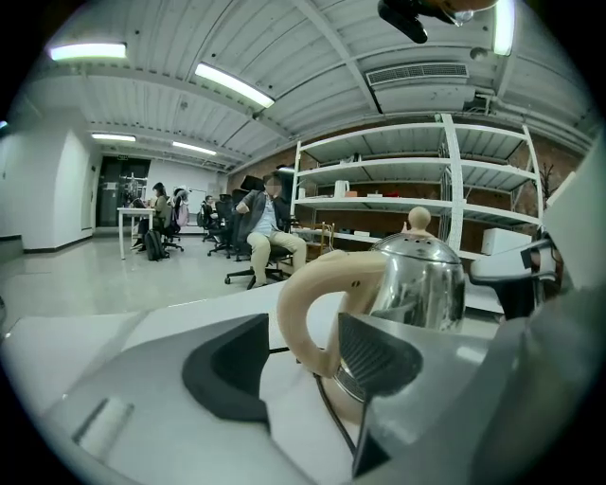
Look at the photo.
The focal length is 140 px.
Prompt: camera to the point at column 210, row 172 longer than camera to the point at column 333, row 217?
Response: Yes

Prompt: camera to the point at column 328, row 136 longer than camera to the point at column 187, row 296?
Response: Yes

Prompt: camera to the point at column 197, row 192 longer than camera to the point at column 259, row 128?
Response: Yes

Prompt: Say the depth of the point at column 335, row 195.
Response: The depth is 1.7 m.

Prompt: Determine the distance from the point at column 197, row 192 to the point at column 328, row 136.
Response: Close to 4.4 m.

